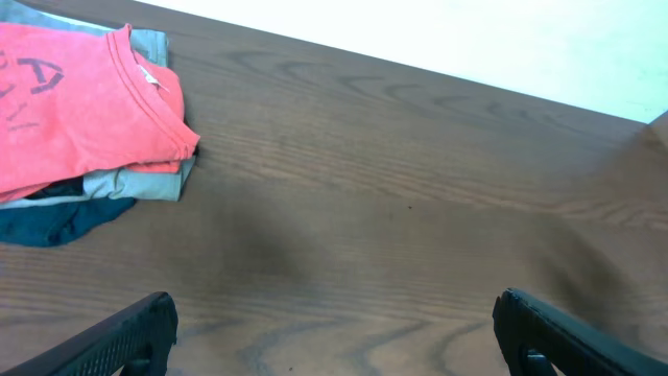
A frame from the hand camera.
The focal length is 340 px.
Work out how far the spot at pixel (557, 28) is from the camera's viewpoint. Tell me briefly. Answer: From the viewpoint of this photo, the spot at pixel (557, 28) is 66.3cm away.
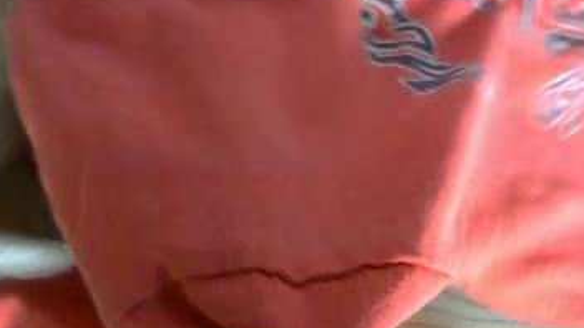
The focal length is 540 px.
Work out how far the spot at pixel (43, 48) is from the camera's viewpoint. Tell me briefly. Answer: From the viewpoint of this photo, the spot at pixel (43, 48) is 18.2cm away.
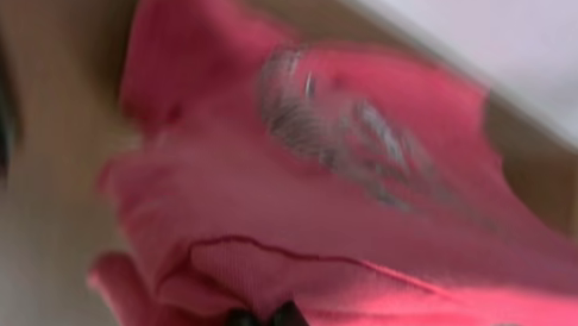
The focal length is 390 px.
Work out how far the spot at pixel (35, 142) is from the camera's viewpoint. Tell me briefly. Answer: From the viewpoint of this photo, the spot at pixel (35, 142) is 33.2cm away.
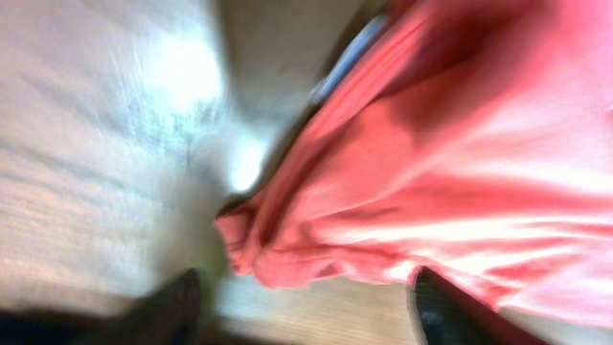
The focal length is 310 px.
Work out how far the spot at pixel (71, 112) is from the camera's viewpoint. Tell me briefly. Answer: From the viewpoint of this photo, the spot at pixel (71, 112) is 12.4cm away.
